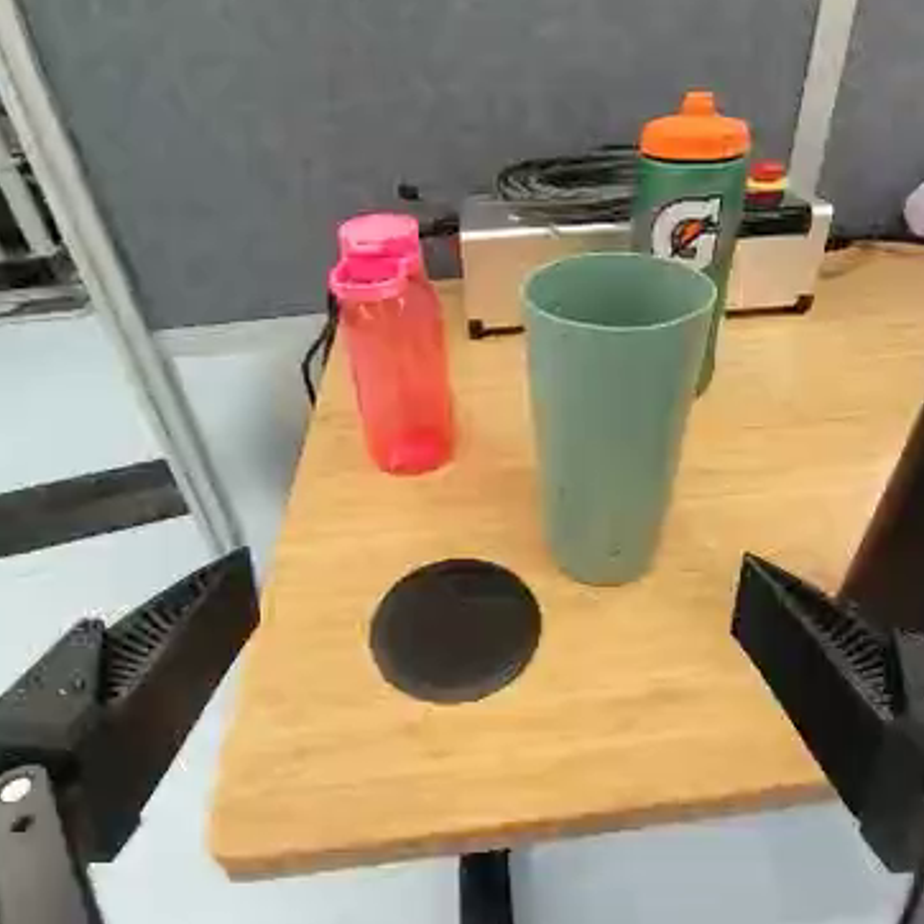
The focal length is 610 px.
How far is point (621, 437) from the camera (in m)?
0.283
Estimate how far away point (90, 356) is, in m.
2.135
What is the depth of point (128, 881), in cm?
83.1
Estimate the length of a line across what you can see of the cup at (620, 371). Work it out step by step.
Real span ~ 18.0 cm
Edge pixels: (620, 253), (620, 583)
Apparent span = 583 - 253 = 330 px
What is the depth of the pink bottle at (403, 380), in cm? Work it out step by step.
Real span ~ 17.7 cm
Edge pixels: (365, 215), (425, 471)
Apparent span = sqrt((425 - 365)**2 + (471 - 215)**2) = 263 px
Distance = focal length * real span / apparent span = 610 * 17.7 / 263 = 41.1 cm
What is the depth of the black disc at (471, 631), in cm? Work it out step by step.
Real span ~ 9.1 cm
Edge pixels: (371, 631), (539, 631)
Apparent span = 539 - 371 = 168 px
Distance = focal length * real span / apparent span = 610 * 9.1 / 168 = 33.0 cm
